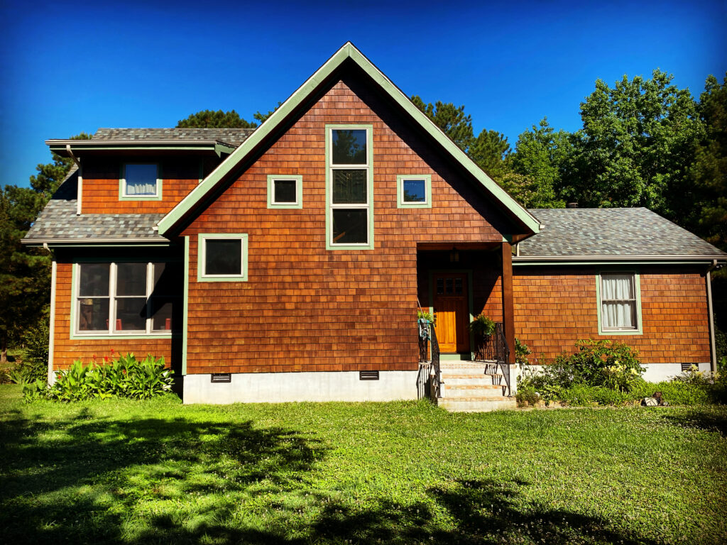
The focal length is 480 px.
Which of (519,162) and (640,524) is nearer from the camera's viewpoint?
(640,524)

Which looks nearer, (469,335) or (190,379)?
(190,379)

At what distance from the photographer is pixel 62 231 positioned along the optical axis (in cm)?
1256

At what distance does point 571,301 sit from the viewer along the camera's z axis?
13.8 meters

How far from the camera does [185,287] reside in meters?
11.5

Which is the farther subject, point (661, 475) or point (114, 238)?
point (114, 238)

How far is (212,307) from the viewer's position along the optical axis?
1151 centimetres

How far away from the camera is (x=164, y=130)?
51.2 feet

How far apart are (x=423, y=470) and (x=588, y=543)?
2.39 meters

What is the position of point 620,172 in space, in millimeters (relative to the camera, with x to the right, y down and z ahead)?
(16169, -6284, 30406)

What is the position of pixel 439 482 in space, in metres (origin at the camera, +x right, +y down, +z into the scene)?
(0.94, 2.61, 6.00)

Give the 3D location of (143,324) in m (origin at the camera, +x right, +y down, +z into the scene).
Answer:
(-5.88, 1.39, 12.88)

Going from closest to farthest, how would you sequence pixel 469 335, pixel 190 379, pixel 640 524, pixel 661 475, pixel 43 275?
pixel 640 524, pixel 661 475, pixel 190 379, pixel 469 335, pixel 43 275

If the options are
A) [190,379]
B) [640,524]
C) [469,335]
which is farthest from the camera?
[469,335]

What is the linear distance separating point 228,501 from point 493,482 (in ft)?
10.4

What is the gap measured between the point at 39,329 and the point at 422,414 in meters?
13.0

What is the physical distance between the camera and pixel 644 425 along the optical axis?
29.9 feet

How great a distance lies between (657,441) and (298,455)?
5904mm

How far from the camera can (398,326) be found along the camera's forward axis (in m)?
11.7

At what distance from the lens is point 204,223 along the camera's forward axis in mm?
11609

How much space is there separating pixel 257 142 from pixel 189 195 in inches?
78.4

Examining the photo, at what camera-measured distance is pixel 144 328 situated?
1286 cm

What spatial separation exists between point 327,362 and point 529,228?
5798mm
